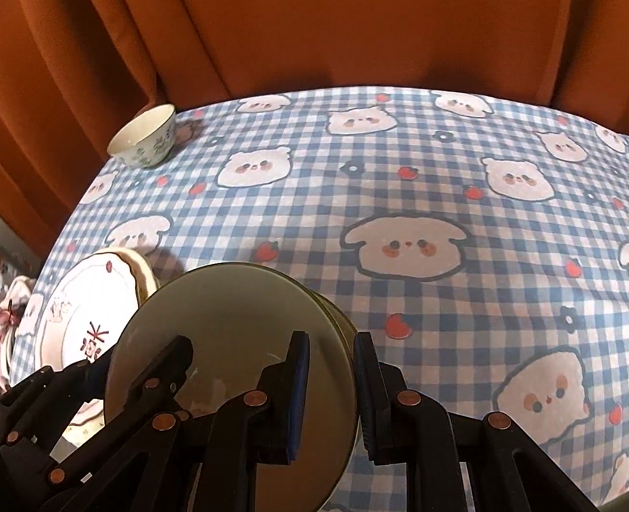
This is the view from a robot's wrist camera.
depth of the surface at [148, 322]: 130 millimetres
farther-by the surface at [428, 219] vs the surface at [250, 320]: 150 millimetres
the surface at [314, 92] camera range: 461 millimetres
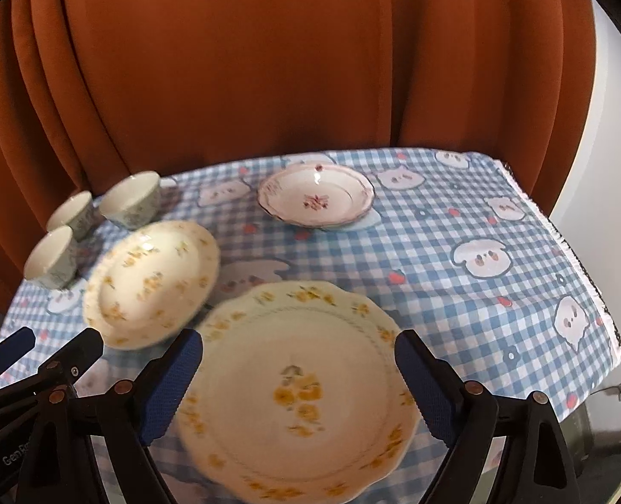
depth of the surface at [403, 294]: 288 millimetres
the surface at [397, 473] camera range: 158 millimetres
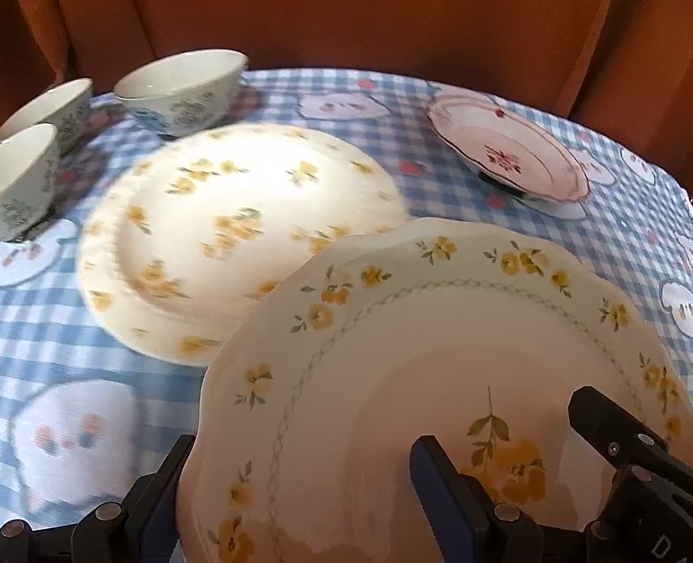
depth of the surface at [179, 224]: 225 millimetres
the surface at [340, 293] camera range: 131 millimetres
